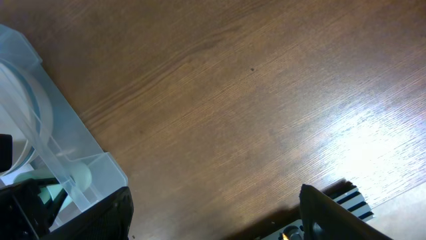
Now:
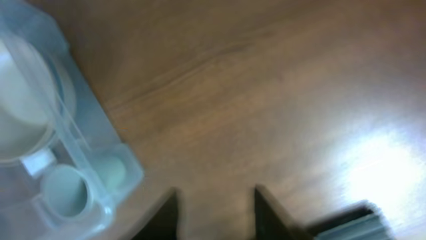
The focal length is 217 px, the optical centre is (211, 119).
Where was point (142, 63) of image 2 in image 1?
[116, 68]
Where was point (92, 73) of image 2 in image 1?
[66, 82]
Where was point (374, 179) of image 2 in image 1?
[349, 156]
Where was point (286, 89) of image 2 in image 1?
[258, 80]
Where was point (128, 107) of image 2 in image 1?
[107, 113]
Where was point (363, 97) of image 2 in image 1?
[330, 79]
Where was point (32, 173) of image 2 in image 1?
hidden
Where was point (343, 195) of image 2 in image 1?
[322, 177]
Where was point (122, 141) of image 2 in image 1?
[103, 150]
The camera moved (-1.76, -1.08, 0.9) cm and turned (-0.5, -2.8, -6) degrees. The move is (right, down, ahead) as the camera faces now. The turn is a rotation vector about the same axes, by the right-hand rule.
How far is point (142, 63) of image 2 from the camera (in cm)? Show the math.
In image 1: (116, 68)
Lens distortion: small
Corrected for the turn = (116, 68) rotated by (0.5, 2.8, 6) degrees = (134, 58)
Parallax in x = 134 − 142 = -8 px, too small to triangulate
Estimated depth ≈ 37.8 cm
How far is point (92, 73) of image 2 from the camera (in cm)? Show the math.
In image 1: (66, 82)
Lens distortion: small
Corrected for the turn = (66, 82) rotated by (0.5, 2.8, 6) degrees = (85, 67)
Parallax in x = 85 − 92 = -7 px, too small to triangulate
Estimated depth ≈ 39.3 cm
